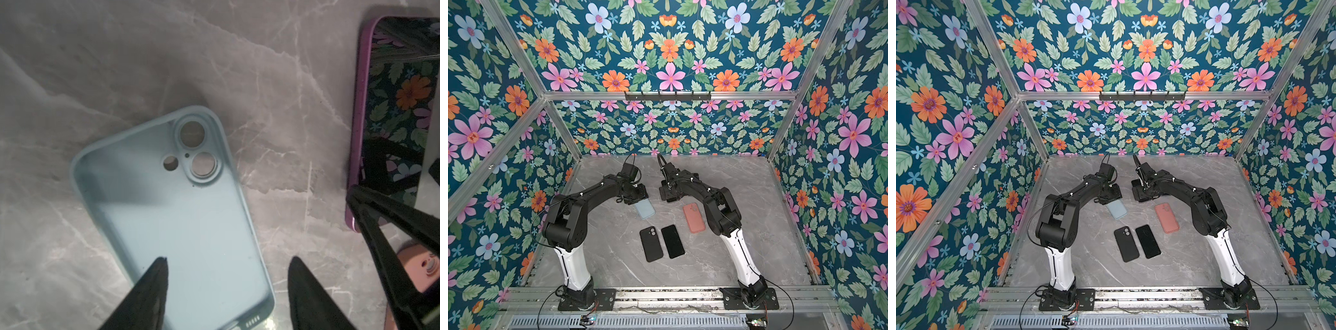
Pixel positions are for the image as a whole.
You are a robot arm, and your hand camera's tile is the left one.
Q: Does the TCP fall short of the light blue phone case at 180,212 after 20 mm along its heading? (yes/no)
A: Yes
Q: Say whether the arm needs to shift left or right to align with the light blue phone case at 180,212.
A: The answer is left.
